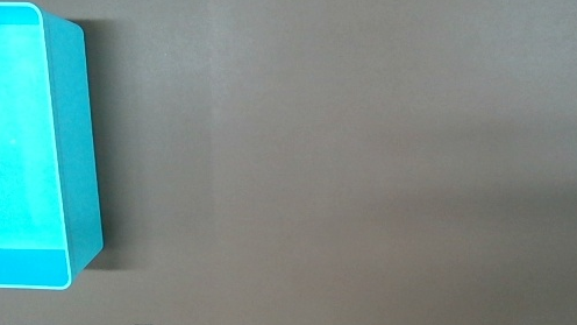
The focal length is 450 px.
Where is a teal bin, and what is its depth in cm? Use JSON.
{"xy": [20, 202], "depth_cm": 61.5}
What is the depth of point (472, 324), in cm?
63.8
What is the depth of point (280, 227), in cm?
61.3
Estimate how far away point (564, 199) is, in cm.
59.7
